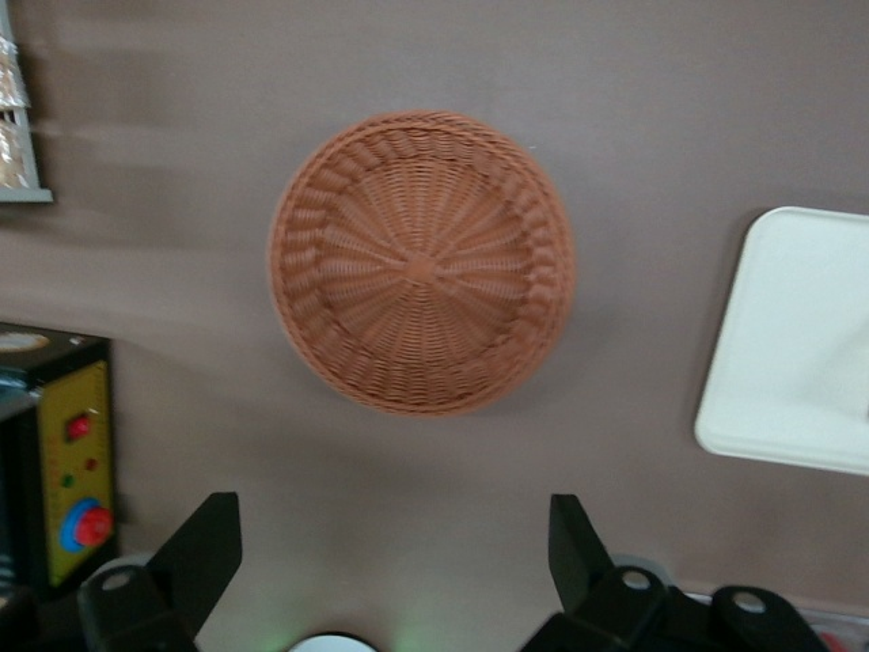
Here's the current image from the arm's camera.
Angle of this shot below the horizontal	75°
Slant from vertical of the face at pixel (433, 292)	89°
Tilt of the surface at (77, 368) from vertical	2°
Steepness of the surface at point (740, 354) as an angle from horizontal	0°
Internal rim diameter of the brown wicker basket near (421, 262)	0.274 meters
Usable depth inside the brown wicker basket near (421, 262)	0.048 meters
